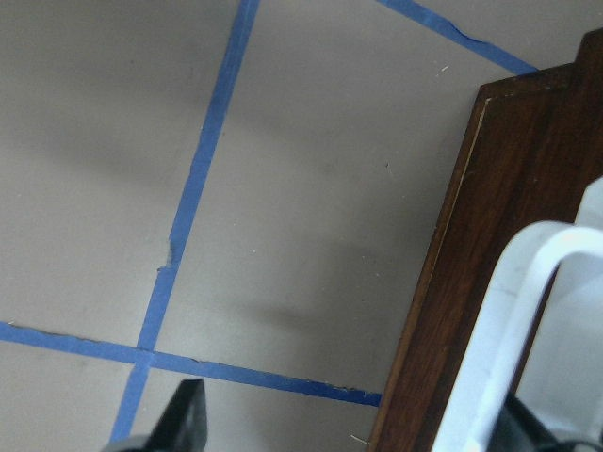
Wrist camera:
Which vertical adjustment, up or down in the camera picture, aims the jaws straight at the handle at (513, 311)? Shift up.
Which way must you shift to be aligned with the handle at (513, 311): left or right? Right for the handle at (513, 311).
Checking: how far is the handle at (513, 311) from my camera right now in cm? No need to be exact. 14 centimetres.
